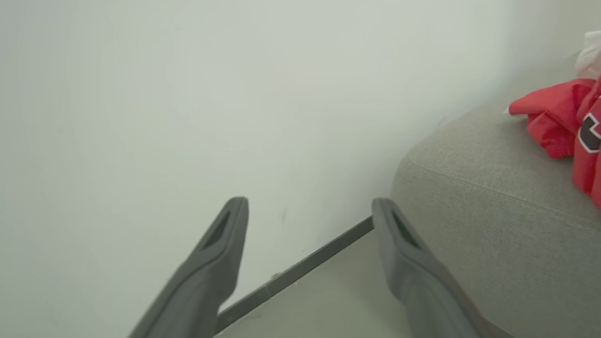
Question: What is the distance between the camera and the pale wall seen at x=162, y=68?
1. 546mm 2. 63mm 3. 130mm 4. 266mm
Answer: 1. 546mm

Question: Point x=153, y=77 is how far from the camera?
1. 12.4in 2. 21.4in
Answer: 2. 21.4in

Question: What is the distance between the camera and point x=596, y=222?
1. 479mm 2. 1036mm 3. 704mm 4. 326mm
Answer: 4. 326mm

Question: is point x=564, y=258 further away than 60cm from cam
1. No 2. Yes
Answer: 1. No

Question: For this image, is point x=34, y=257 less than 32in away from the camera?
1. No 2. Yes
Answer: 2. Yes

